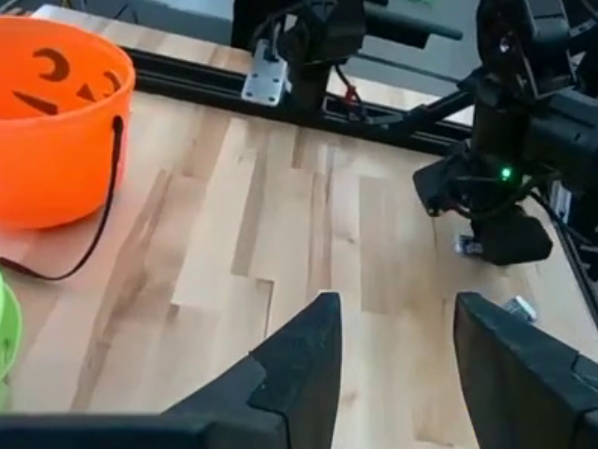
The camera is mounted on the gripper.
Query: Compute the depth difference, point [467, 154] minus point [253, 365]. (Unit: cm) Digits only.
Result: 41.6
Query: Which is closer to the camera if you compare point [11, 261] and point [558, 384]?
Result: point [558, 384]
Query: Distance of point [208, 71] from the lens in cm? Digits only.
Result: 71.0
Query: How much more remote from the camera is point [416, 56] than point [567, 360] in cm? Digits only.
Result: 301.7
Query: In the actual world, point [11, 261] is how far from point [208, 71] in cm? Digits only.
Result: 38.2
